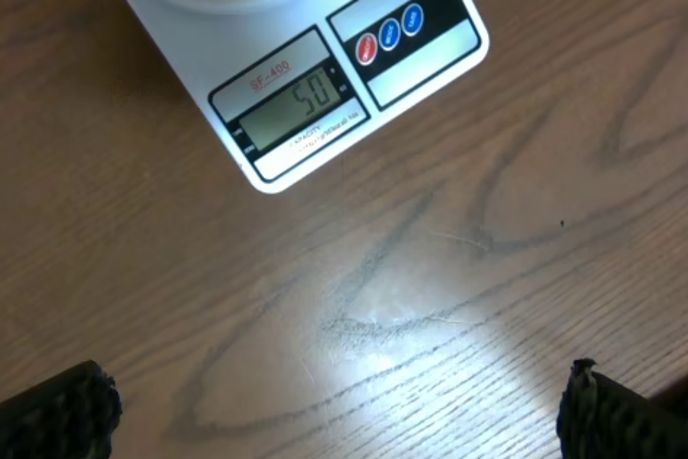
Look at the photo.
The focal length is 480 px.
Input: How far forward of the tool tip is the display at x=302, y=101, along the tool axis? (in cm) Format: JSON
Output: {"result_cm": 18.1}
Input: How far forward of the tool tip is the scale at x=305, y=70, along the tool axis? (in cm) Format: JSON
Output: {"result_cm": 18.5}
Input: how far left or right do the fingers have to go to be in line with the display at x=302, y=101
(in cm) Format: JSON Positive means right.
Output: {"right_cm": -2.1}
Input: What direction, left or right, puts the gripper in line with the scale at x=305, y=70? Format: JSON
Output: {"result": "left"}
